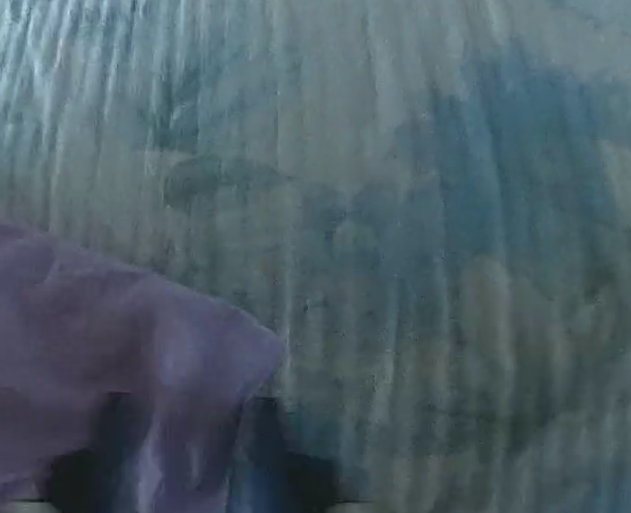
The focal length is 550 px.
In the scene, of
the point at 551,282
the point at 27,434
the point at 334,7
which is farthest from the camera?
the point at 334,7

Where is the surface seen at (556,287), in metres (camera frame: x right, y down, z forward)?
(0.069, 0.008, 0.146)

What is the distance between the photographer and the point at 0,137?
0.18m

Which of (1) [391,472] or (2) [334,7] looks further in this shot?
(2) [334,7]

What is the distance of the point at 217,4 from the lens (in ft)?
0.61

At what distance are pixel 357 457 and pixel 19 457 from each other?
0.09 metres

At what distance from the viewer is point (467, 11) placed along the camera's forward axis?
17.3 cm

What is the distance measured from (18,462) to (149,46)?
5.80 inches

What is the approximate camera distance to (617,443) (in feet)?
0.43

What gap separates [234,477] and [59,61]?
0.17 meters

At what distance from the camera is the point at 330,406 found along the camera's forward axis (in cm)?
14.4

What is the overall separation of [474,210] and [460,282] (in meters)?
0.02

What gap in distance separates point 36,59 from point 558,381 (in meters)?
0.22

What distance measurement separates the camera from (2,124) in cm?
18.3

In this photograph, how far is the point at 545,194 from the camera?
0.504 ft

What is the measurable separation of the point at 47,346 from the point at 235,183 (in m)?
0.07

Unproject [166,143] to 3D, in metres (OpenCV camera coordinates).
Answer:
(-0.047, -0.037, 0.172)

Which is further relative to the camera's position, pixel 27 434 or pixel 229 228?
pixel 229 228

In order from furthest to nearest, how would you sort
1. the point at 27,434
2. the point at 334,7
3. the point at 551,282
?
the point at 334,7 → the point at 551,282 → the point at 27,434

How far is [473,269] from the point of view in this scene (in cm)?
15.0

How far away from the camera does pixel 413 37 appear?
0.17 meters

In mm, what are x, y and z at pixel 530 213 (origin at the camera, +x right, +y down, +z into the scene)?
(64, -13, 153)

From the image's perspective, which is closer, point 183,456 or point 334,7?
point 183,456
